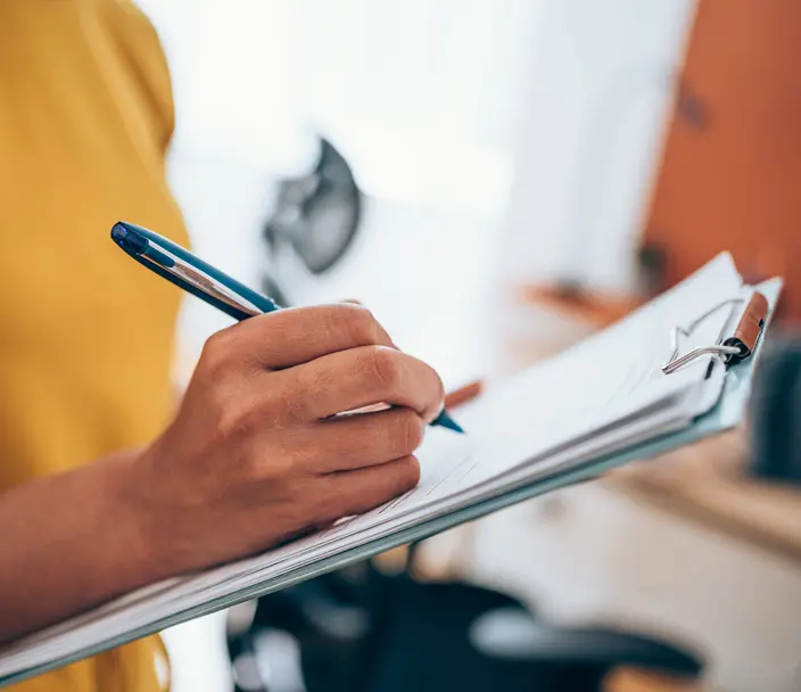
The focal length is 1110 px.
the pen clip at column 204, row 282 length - 47 mm.
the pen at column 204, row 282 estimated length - 144 mm.
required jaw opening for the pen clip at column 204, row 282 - 6 mm.
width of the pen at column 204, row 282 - 12 mm.
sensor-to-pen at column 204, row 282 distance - 398 mm.
